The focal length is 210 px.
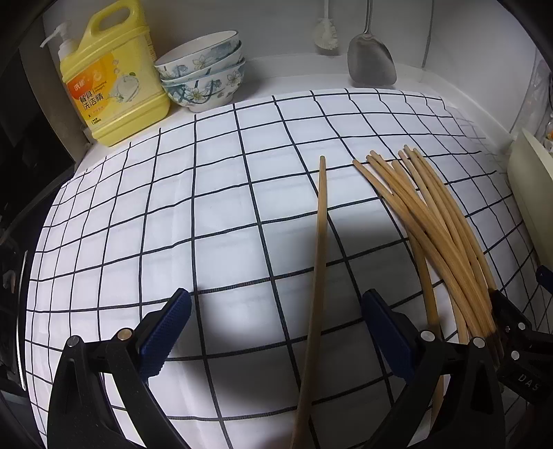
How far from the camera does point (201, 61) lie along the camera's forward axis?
167 mm

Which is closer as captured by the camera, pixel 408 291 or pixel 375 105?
pixel 408 291

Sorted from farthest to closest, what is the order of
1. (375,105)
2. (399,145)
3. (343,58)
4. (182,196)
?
(343,58) > (375,105) > (399,145) > (182,196)

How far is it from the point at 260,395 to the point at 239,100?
324 mm

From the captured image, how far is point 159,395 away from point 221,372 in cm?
4.8

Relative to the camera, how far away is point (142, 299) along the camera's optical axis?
0.12 metres

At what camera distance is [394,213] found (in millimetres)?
142

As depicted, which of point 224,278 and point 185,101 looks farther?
point 185,101

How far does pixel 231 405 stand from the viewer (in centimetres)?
8.4

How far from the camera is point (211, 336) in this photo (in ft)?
0.35

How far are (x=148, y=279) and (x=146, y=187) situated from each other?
0.319 ft

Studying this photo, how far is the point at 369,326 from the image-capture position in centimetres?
9.5

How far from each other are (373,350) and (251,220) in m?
0.12

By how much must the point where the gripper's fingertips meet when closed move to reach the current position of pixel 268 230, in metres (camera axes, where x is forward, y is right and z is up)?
(0.010, -0.005, 0.035)

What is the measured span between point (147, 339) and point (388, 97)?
13.32 inches

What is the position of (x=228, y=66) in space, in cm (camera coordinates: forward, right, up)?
(19.3, -5.7, 19.7)

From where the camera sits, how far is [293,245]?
0.440ft

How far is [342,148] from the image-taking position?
180mm

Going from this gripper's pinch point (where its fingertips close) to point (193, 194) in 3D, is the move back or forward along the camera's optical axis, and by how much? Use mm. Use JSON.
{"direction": "forward", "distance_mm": 32}

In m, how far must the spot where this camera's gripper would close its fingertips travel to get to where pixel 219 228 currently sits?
0.06

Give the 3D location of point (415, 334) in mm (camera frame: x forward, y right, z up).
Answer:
(64, 56, -41)

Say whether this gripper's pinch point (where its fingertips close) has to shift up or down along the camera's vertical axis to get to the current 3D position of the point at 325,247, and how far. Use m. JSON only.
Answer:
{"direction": "up", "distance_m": 0.024}

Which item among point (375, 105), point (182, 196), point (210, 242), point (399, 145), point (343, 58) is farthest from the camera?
point (343, 58)

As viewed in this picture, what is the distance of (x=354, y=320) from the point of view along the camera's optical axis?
107 mm

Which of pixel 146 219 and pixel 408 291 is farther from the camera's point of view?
pixel 146 219

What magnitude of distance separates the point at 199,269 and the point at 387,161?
0.598ft

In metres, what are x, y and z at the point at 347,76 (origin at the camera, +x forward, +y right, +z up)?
(0.298, 0.131, 0.286)
